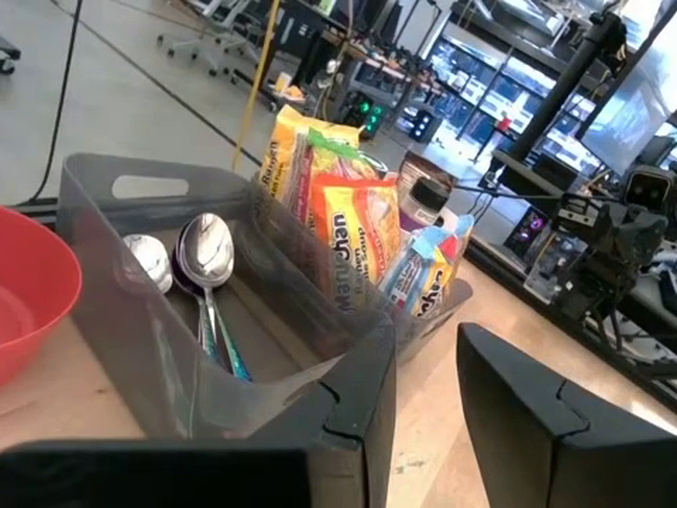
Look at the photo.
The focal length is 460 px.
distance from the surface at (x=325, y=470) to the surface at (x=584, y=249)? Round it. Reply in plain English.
The distance is about 33 inches.
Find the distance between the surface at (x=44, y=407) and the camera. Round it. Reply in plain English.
Looks like 10 inches.
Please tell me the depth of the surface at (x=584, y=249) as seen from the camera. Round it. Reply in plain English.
Around 30 inches.
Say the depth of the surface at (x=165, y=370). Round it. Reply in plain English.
9 inches from the camera.
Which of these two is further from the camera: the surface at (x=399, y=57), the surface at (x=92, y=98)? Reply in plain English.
The surface at (x=399, y=57).
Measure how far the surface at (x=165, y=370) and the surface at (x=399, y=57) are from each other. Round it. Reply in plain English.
About 183 inches, straight-line.
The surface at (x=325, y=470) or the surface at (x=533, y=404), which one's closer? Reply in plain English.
The surface at (x=325, y=470) sits closer.
